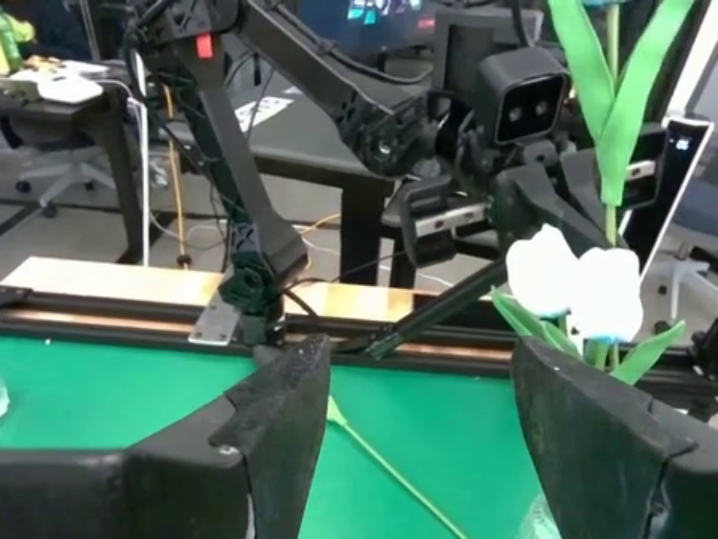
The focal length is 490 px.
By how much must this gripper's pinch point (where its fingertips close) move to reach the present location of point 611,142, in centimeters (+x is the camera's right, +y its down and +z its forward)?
(10.3, -7.9, 11.2)

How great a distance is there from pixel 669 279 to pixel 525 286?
228.2 centimetres

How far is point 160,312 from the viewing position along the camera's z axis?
651 millimetres

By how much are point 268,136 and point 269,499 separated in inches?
33.88

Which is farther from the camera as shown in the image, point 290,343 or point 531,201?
point 290,343

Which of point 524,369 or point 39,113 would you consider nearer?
point 524,369

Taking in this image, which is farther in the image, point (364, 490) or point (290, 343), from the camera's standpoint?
point (290, 343)

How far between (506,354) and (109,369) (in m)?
0.494

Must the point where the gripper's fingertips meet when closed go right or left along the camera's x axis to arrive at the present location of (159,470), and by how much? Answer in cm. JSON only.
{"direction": "left", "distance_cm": 3.1}

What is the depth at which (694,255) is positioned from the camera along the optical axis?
2.186 m

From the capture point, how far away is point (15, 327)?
613mm

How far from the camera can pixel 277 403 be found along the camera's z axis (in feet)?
0.236

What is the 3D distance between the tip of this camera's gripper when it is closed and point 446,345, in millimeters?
550

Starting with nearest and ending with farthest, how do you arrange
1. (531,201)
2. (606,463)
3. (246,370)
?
(606,463)
(531,201)
(246,370)

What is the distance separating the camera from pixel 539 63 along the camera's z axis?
11.15 inches

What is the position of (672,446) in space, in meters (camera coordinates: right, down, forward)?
(0.040, 0.023, 0.059)

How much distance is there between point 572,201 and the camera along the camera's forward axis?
27.5cm

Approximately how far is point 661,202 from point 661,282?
0.752m

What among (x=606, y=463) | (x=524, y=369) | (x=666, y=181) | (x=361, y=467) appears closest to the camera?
(x=606, y=463)

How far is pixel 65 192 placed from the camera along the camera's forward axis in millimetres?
2735

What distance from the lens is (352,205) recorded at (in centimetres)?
83.0

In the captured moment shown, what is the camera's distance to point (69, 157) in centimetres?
278.5

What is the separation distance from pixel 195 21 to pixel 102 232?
2274mm

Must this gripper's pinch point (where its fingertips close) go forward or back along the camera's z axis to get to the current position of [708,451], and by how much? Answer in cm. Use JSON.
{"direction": "back", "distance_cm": 5.1}

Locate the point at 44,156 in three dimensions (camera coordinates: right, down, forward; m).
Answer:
(-1.870, -0.671, 2.939)

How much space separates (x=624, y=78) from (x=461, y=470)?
16.09 inches

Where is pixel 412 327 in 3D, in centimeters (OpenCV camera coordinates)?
(6.6, 7.1, 59.2)
